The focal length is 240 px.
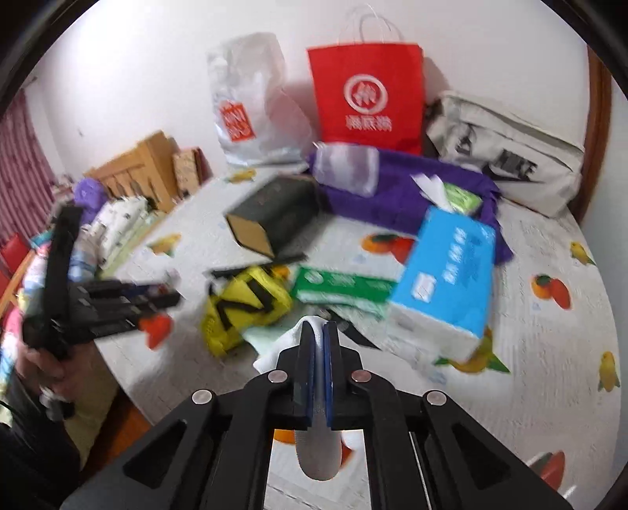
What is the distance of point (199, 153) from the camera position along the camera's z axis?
789 millimetres

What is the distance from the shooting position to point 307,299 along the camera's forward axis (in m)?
0.256

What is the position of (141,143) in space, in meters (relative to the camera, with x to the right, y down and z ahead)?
(-0.719, -0.498, 0.685)

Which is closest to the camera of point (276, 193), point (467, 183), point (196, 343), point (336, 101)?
point (196, 343)

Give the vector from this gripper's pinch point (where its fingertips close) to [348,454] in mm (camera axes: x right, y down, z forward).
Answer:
(23, 116, 22)

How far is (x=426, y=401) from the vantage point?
2.49 inches

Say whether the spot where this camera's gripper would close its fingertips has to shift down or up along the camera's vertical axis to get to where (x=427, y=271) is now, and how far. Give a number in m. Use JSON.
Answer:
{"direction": "up", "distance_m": 0.033}

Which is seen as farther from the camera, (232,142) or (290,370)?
(232,142)

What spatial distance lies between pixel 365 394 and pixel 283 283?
0.227 meters

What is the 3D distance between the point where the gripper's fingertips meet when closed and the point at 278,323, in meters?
0.129

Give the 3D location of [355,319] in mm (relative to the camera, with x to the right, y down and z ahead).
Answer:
(37, 54, 243)

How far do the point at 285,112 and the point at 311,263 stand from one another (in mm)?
360

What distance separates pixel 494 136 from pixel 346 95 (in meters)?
0.304

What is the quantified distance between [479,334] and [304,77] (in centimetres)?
66.3

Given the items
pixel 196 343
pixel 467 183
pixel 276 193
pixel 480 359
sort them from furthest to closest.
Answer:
pixel 467 183 > pixel 276 193 > pixel 196 343 > pixel 480 359

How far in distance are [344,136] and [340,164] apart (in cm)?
15.1

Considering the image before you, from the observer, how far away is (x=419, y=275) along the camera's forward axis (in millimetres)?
198

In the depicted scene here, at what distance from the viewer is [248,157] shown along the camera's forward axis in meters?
0.531

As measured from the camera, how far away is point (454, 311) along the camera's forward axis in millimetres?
170

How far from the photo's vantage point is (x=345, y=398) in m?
0.070

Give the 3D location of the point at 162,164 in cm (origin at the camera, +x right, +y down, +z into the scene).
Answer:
(-64.9, -42.6, 78.3)

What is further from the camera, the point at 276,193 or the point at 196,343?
the point at 276,193

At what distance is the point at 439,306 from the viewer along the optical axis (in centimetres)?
17.5

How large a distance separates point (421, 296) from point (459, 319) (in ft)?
0.123

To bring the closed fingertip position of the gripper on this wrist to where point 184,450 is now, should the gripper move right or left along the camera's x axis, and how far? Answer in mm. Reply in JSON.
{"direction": "left", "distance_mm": 35}

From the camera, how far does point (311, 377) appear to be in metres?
0.079

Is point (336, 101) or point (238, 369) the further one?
point (336, 101)
